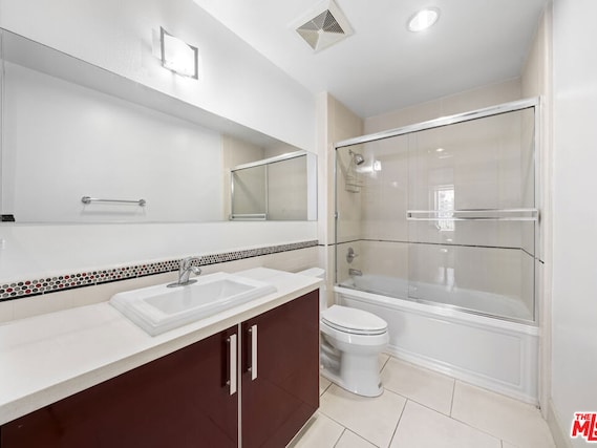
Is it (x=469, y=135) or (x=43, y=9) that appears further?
(x=469, y=135)

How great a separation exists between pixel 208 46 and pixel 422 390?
2.58 m

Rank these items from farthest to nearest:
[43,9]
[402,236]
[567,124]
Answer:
[402,236] → [567,124] → [43,9]

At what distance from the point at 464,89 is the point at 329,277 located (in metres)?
2.22

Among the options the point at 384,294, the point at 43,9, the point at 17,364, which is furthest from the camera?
the point at 384,294

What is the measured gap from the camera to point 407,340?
6.49ft

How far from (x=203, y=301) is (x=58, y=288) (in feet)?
1.84

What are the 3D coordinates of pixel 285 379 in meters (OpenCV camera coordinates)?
(-0.06, 0.72, 1.11)

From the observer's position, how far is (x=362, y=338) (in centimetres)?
155

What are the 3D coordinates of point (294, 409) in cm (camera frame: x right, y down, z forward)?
(-3, 91, 117)

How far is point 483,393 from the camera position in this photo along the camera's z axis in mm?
1633

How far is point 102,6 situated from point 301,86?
153 centimetres

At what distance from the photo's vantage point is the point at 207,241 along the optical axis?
1.41 m

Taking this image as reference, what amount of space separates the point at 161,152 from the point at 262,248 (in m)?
0.88

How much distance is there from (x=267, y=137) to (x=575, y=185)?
1691mm

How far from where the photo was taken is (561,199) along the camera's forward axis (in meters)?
1.31

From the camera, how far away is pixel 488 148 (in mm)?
2278

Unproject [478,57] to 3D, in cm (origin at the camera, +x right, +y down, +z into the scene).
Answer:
(136, -127, 192)

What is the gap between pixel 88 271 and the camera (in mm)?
939

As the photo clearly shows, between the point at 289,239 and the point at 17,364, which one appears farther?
the point at 289,239

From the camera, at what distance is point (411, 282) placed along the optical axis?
8.27 feet

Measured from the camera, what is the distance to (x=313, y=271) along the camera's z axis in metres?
2.03

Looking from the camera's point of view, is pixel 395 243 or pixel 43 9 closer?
pixel 43 9
